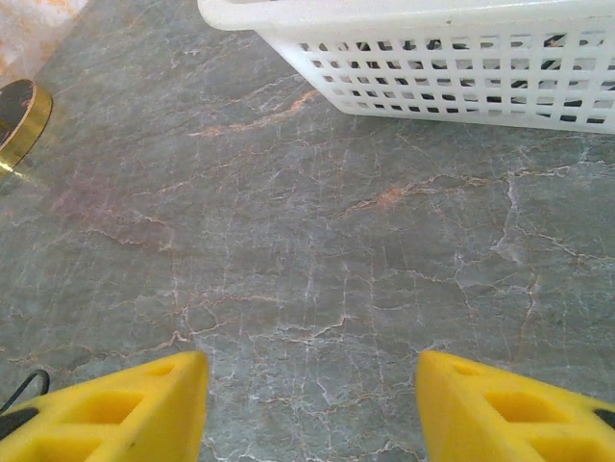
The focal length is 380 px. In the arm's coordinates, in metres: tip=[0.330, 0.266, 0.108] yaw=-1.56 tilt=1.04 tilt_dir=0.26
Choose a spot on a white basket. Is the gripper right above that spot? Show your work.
White basket: pixel (520, 63)
Where the gripper would land: (392, 403)
Error right in the image ≈ 0.078 m
Error up in the image ≈ 0.111 m
Image right, in the arm's axes = (cos(yaw), sin(yaw)) = (cos(-1.56), sin(-1.56)) = (0.011, -1.000)
Image up, in the arm's axes = (-sin(yaw), cos(yaw)) = (1.000, 0.011)
Move = error right × image right + error up × image up = 0.078 × (0.011, -1.000) + 0.111 × (1.000, 0.011) = (0.112, -0.077) m
Goal = tip + move = (0.330, 0.266) + (0.112, -0.077) = (0.442, 0.189) m
Length of the move = √(0.112² + (-0.077)²) = 0.136 m
Lined up (within 0.02 m)? 0.136 ≥ 0.02, so no
